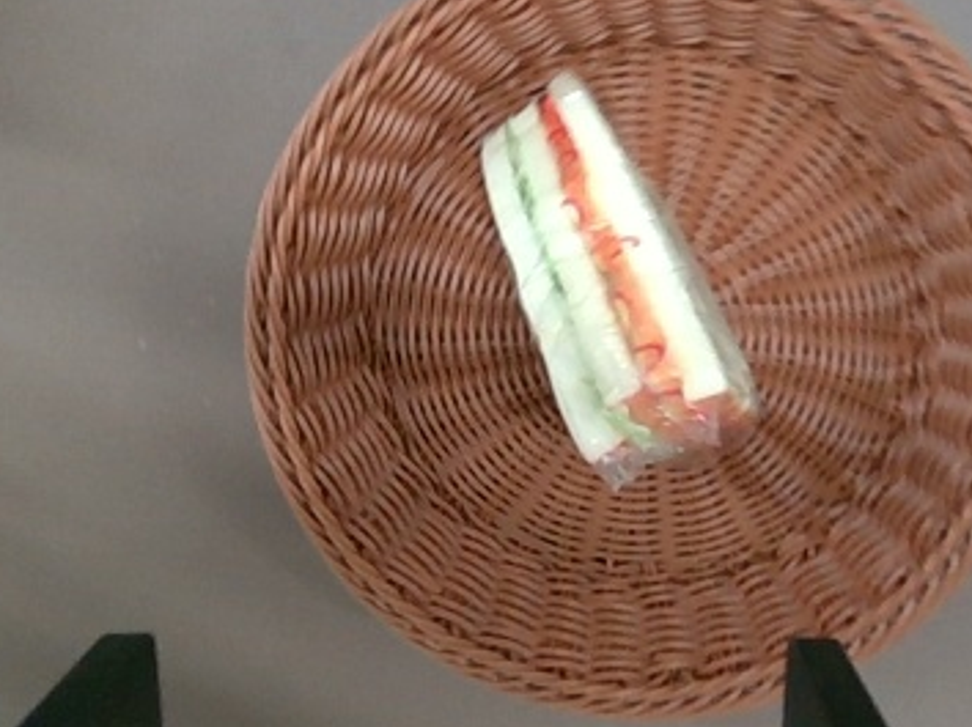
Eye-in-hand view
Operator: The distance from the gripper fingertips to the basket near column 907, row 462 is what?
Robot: The basket near column 907, row 462 is 29.5 cm away.
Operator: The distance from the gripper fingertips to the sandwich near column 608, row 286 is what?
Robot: The sandwich near column 608, row 286 is 18.5 cm away.
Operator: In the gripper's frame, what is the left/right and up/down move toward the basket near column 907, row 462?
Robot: It's 15.0 cm right and 4.8 cm down in the gripper's frame.
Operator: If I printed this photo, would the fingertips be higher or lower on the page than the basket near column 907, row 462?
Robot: The fingertips are lower in the photo.
